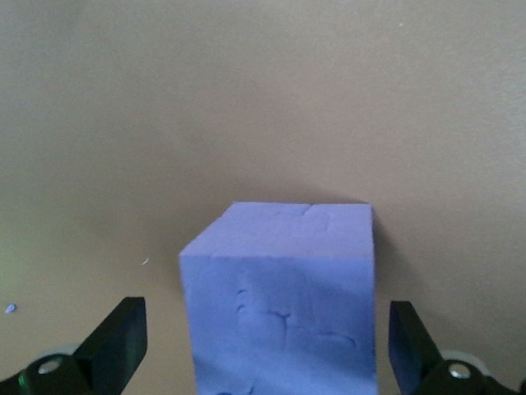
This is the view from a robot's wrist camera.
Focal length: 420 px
Along the camera's viewing axis, the blue-purple block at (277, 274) is 4.8 in out.
Seen from the wrist camera, the blue-purple block is offset from the fingertips by 0.2 in to the right.
In the end effector frame, the vertical misalignment between the approach axis and the blue-purple block is 1.3 in up.
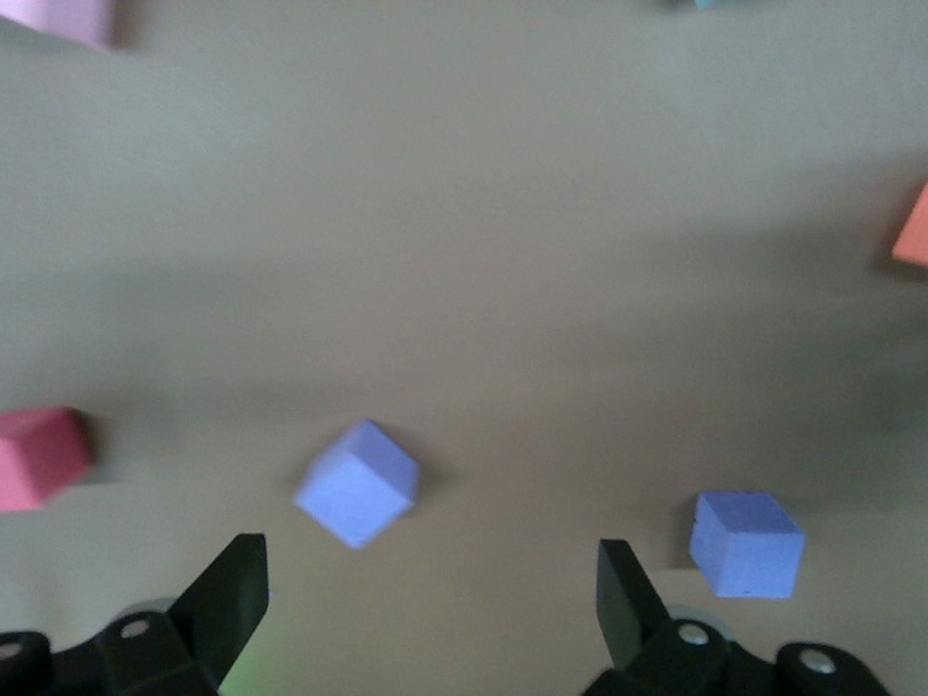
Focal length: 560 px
Along the camera's viewing axis, the pink block at (44, 445) is 16.9 in out.
Seen from the wrist camera, the pink block at (44, 445) is offset from the fingertips by 12.5 in to the left.
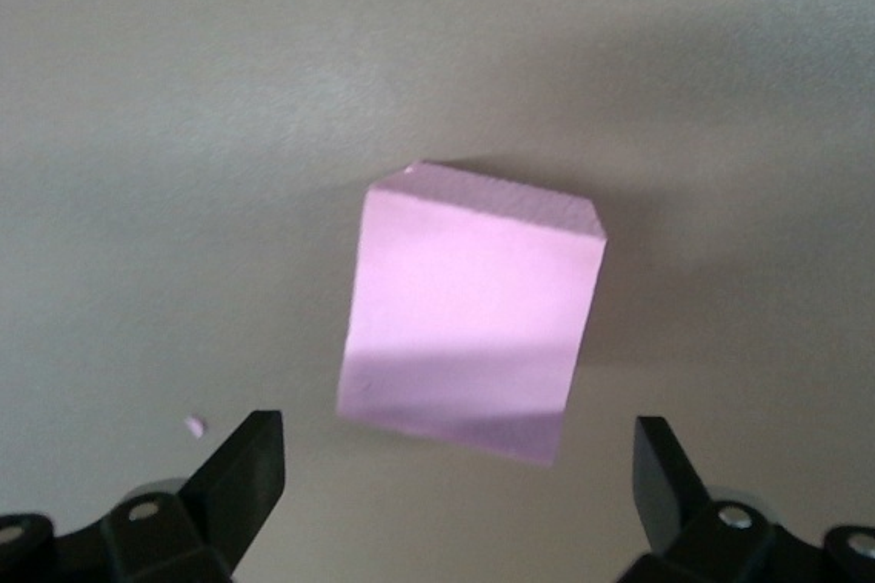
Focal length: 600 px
Along the camera's viewing axis, the pink block is 5.7 in out.
Seen from the wrist camera, the pink block is offset from the fingertips by 0.2 in to the right.
